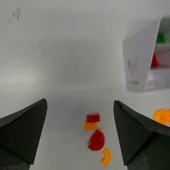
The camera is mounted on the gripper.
Query: I need the approach-axis distance from the fingertips to the red brick at pixel x=93, y=117. Give it in centimetres.
Result: 7.5 cm.
Query: How far should you strafe to line up with the orange brick at pixel x=90, y=125? Give it in centimetres.
Result: Right by 1.8 cm.
Query: The red brick at pixel x=93, y=117 sideways from the fingers: how far? Give it in centimetres.
Result: Right by 2.6 cm.
Query: Distance from the jaw tips to the orange brick at pixel x=90, y=125 along the approach axis? Give it in centimetres.
Result: 5.9 cm.
